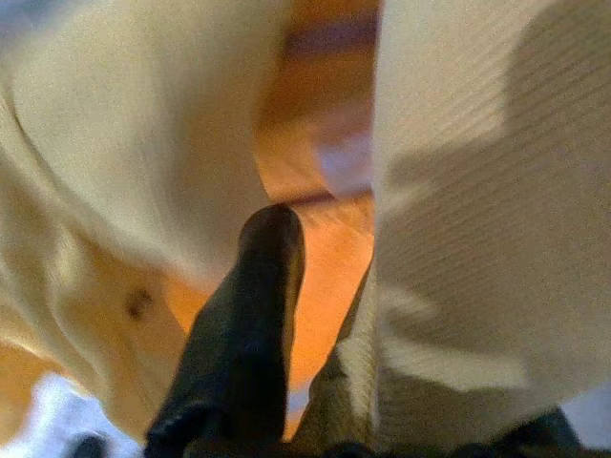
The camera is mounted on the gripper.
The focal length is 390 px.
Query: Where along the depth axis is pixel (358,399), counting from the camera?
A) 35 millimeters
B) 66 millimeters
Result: B
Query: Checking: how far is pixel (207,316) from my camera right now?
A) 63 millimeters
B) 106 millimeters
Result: A
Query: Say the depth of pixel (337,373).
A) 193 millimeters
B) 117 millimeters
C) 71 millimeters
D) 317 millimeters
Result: C
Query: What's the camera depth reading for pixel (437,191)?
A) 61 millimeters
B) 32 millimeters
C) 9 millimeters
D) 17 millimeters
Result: A
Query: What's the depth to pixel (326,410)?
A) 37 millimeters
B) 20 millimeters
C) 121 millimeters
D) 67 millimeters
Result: D
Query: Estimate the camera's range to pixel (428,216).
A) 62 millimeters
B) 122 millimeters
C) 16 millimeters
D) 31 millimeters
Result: A
